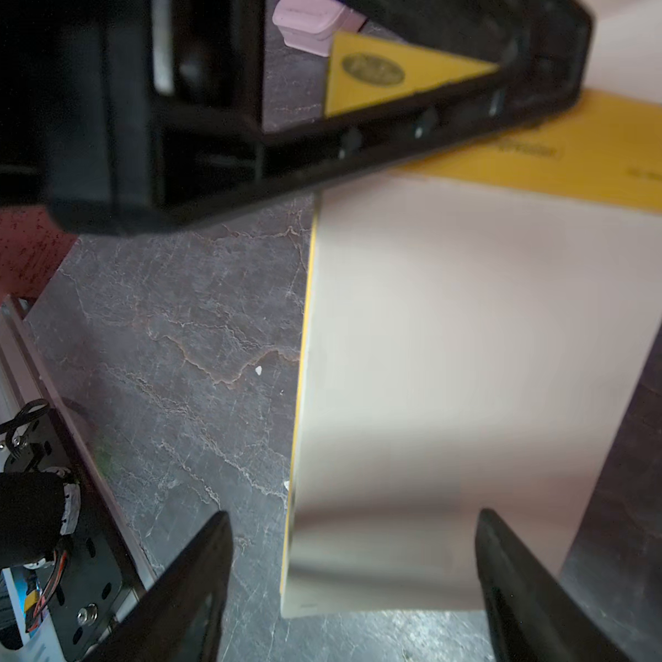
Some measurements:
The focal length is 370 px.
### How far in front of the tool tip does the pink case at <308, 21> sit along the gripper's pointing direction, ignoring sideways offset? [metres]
around 0.345 m

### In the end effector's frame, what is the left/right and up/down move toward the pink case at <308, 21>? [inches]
1.5 in left; 6.5 in up

